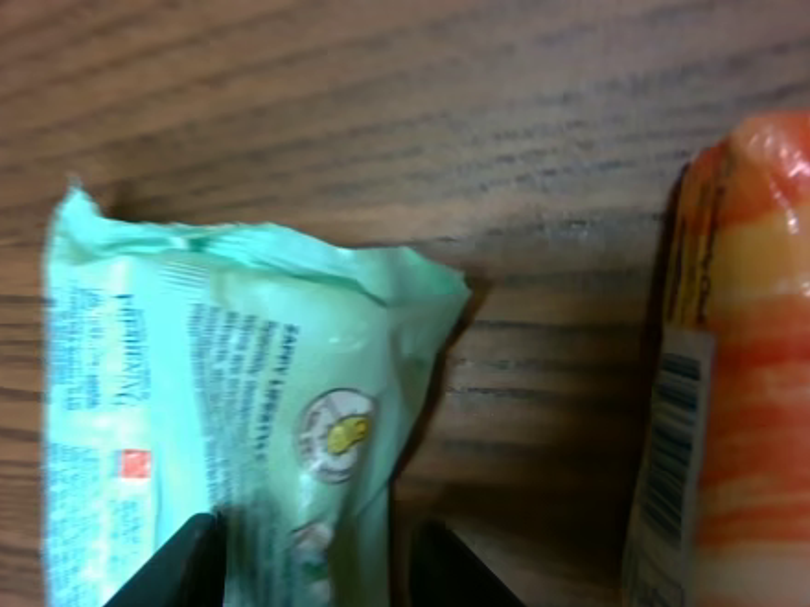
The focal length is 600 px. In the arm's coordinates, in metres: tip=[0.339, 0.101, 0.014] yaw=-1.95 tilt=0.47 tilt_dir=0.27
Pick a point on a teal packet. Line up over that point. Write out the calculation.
Teal packet: at (247, 339)
Going straight down, the gripper lands at: (321, 547)
Offset right in the image ≈ -0.012 m
Offset up in the image ≈ 0.033 m
Image right, in the arm's axes = (cos(yaw), sin(yaw)) = (cos(-1.95), sin(-1.95)) = (-0.370, -0.929)
Image up, in the arm's axes = (-sin(yaw), cos(yaw)) = (0.929, -0.370)
Move = offset right × image right + offset up × image up = -0.012 × (-0.370, -0.929) + 0.033 × (0.929, -0.370) = (0.035, -0.001) m
Target = tip + move = (0.339, 0.101) + (0.035, -0.001) = (0.374, 0.100) m
Length of the move = √(0.035² + (-0.001)²) = 0.035 m
Already lined up (within 0.02 m)? 0.035 ≥ 0.02, so no
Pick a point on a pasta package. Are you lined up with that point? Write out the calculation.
Pasta package: at (772, 560)
Going straight down, the gripper lands at: (321, 547)
Offset right in the image ≈ 0.058 m
Offset up in the image ≈ 0.009 m (measured parallel to the ground, though from here the point appears below the landing spot)
Image right, in the arm's axes = (cos(yaw), sin(yaw)) = (cos(-1.95), sin(-1.95)) = (-0.370, -0.929)
Image up, in the arm's axes = (-sin(yaw), cos(yaw)) = (0.929, -0.370)
Move = offset right × image right + offset up × image up = 0.058 × (-0.370, -0.929) + 0.009 × (0.929, -0.370) = (-0.013, -0.057) m
Target = tip + move = (0.339, 0.101) + (-0.013, -0.057) = (0.326, 0.044) m
Length of the move = √((-0.013)² + (-0.057)²) = 0.058 m
Lined up (within 0.02 m)? 0.058 ≥ 0.02, so no
